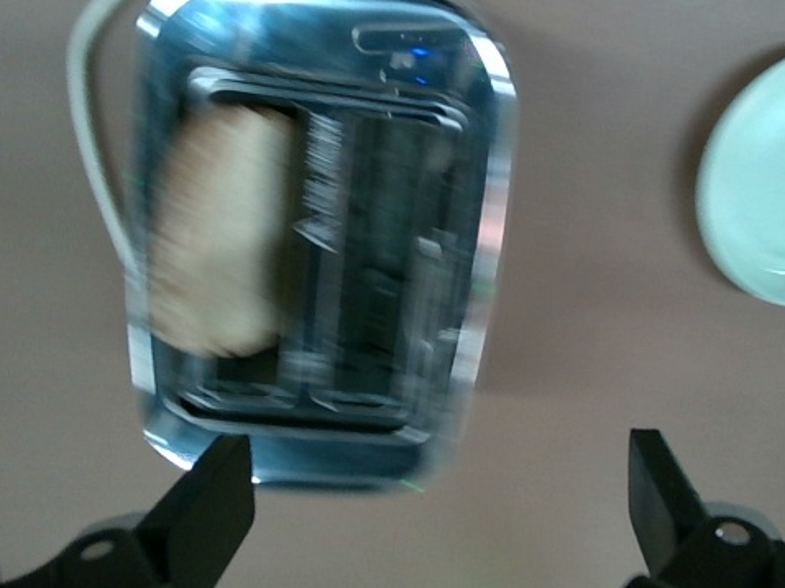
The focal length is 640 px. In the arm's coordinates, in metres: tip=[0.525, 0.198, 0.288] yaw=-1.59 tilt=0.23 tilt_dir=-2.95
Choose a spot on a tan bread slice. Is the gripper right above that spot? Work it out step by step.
Tan bread slice: at (219, 232)
Where the gripper would land: (447, 260)
Error right in the picture ~ -0.086 m
Error up in the picture ~ 0.027 m
Picture right, in the arm's axes = (cos(yaw), sin(yaw)) = (cos(-1.59), sin(-1.59)) = (-0.019, -1.000)
Picture up, in the arm's axes = (-sin(yaw), cos(yaw)) = (1.000, -0.019)
Move = error right * picture right + error up * picture up = -0.086 * (-0.019, -1.000) + 0.027 * (1.000, -0.019) = (0.029, 0.085) m
New position = tip + move = (0.525, 0.198) + (0.029, 0.085) = (0.554, 0.283) m
Distance to move = sqrt(0.029**2 + 0.085**2) = 0.090 m
Lined up (within 0.02 m)? 0.090 >= 0.02, so no
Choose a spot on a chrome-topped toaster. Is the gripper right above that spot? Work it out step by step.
Chrome-topped toaster: at (324, 232)
Where the gripper would land: (447, 260)
Error right in the picture ~ -0.052 m
Error up in the picture ~ 0.016 m
Picture right, in the arm's axes = (cos(yaw), sin(yaw)) = (cos(-1.59), sin(-1.59)) = (-0.019, -1.000)
Picture up, in the arm's axes = (-sin(yaw), cos(yaw)) = (1.000, -0.019)
Move = error right * picture right + error up * picture up = -0.052 * (-0.019, -1.000) + 0.016 * (1.000, -0.019) = (0.017, 0.052) m
New position = tip + move = (0.525, 0.198) + (0.017, 0.052) = (0.542, 0.250) m
Distance to move = sqrt(0.017**2 + 0.052**2) = 0.055 m
Lined up (within 0.02 m)? 0.055 >= 0.02, so no
